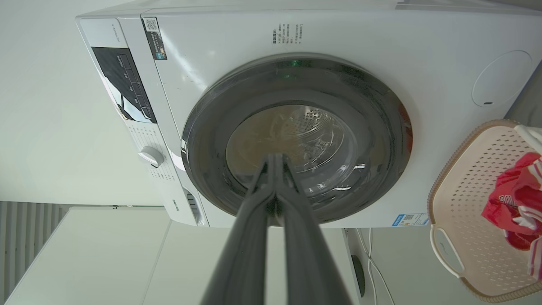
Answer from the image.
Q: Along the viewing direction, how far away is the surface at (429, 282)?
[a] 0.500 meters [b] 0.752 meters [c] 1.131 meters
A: [b] 0.752 meters
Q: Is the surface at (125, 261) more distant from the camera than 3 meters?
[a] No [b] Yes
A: [a] No
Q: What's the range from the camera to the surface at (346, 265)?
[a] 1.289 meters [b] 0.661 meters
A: [a] 1.289 meters
